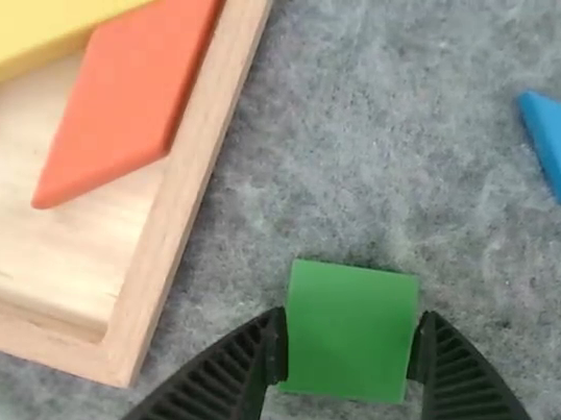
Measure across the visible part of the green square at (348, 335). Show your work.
Actual size ≈ 3.6 cm
Opposite edges: (341, 397), (357, 267)
Size in the image = sqrt((357 - 341)^2 + (397 - 267)^2) = 131 px
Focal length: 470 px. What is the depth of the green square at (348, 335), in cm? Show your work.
Distance = focal length * actual size / size in the image = 470 * 3.6 / 131 = 12.9 cm
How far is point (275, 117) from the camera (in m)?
0.139
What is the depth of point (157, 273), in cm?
12.8
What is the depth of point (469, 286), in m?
0.142
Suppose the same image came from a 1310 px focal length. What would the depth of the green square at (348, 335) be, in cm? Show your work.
Distance = focal length * actual size / size in the image = 1310 * 3.6 / 131 = 36.0 cm
